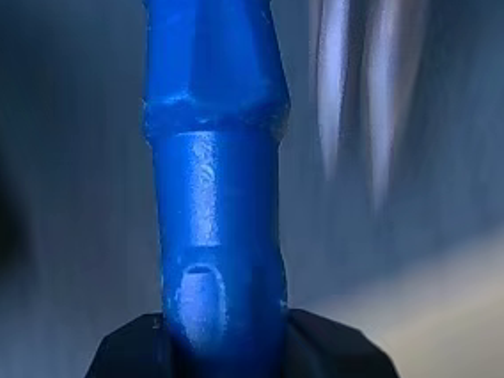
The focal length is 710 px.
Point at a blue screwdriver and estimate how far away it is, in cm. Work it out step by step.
Pixel: (215, 105)
Opposite edges: (162, 299), (285, 298)
Span in pixels = √((285 − 162)² + (299 − 298)²) = 123 px
True span ≈ 1.6 cm
Depth = focal length × true span / span in pixels = 710 × 1.6 / 123 = 9.2 cm
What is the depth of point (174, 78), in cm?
9.4
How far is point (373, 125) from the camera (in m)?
0.267
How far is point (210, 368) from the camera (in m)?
0.090
